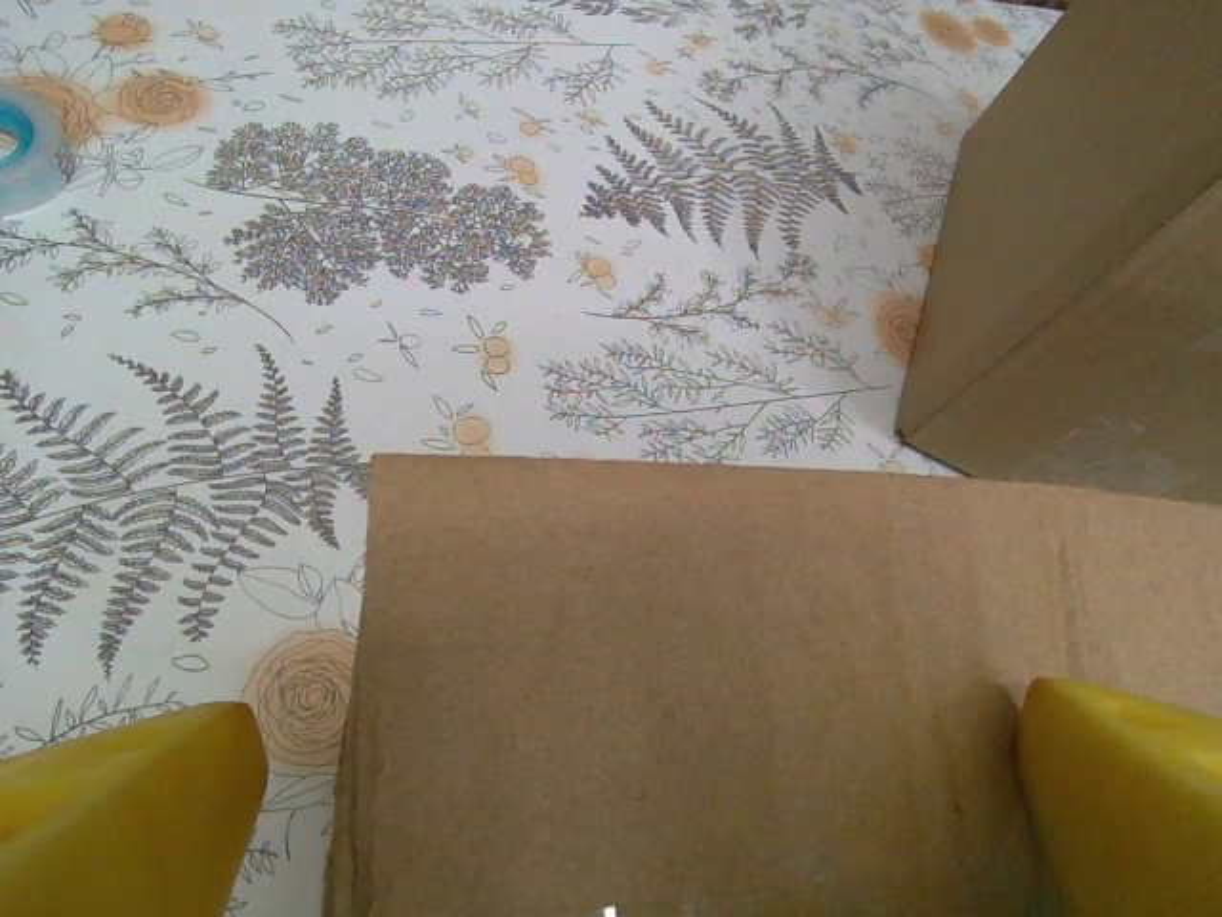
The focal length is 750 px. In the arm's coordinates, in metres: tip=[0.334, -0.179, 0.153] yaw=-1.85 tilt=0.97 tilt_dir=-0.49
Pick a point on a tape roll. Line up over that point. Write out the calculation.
Tape roll: at (35, 170)
Going straight down, the gripper lands at: (631, 732)
Gap right in the image ≈ -0.170 m
Gap up in the image ≈ 0.195 m
Image right, in the arm's axes = (cos(yaw), sin(yaw)) = (cos(-1.85), sin(-1.85)) = (-0.276, -0.961)
Image up, in the arm's axes = (-sin(yaw), cos(yaw)) = (0.961, -0.276)
Move = gap right × image right + gap up × image up = -0.170 × (-0.276, -0.961) + 0.195 × (0.961, -0.276) = (0.234, 0.110) m
Target = tip + move = (0.334, -0.179) + (0.234, 0.110) = (0.568, -0.069) m
Distance to move = √(0.234² + 0.110²) = 0.259 m
Lined up already (within 0.02 m)? 0.259 ≥ 0.02, so no
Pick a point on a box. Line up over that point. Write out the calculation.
Box: at (1066, 362)
Going straight down, the gripper lands at: (631, 732)
Gap right in the image ≈ 0.176 m
Gap up in the image ≈ 0.131 m
Image right, in the arm's axes = (cos(yaw), sin(yaw)) = (cos(-1.85), sin(-1.85)) = (-0.276, -0.961)
Image up, in the arm's axes = (-sin(yaw), cos(yaw)) = (0.961, -0.276)
Move = gap right × image right + gap up × image up = 0.176 × (-0.276, -0.961) + 0.131 × (0.961, -0.276) = (0.077, -0.205) m
Target = tip + move = (0.334, -0.179) + (0.077, -0.205) = (0.411, -0.384) m
Distance to move = √(0.077² + (-0.205)²) = 0.219 m
Lined up already (within 0.02 m)? 0.219 ≥ 0.02, so no
